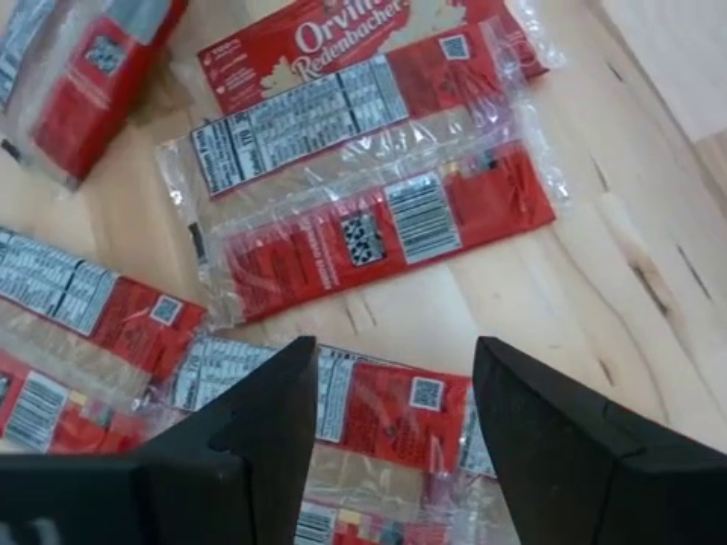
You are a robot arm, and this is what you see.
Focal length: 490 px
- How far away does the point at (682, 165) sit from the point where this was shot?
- I'd say 0.241 m.
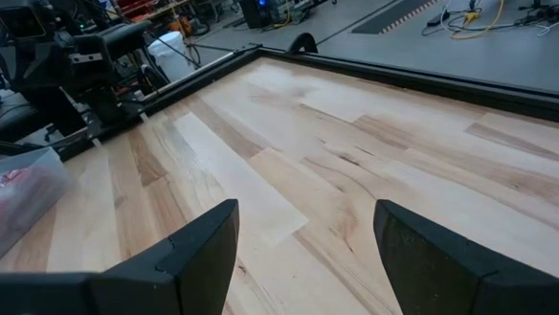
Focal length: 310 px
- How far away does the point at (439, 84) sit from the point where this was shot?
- I'd say 0.371 m.
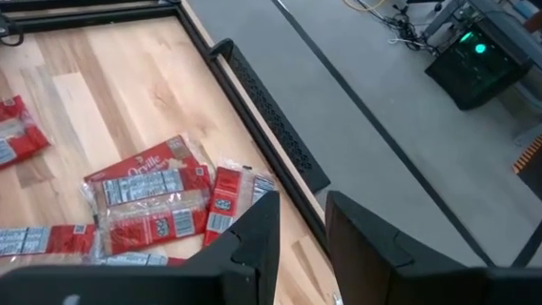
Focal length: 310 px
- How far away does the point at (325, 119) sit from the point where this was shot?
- I'd say 2.012 m.
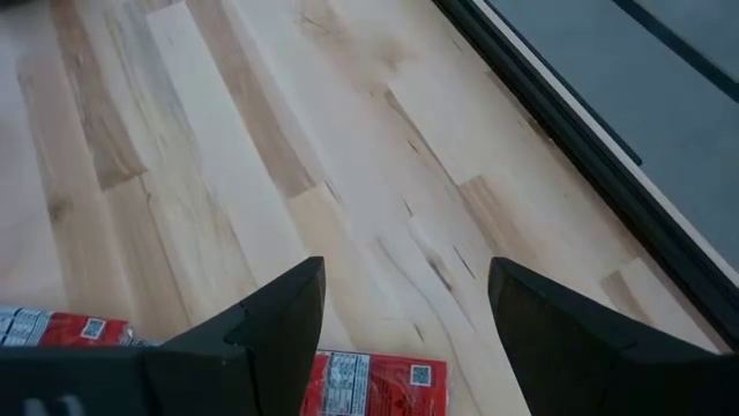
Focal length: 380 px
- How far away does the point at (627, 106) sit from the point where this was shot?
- I'd say 1.446 m.
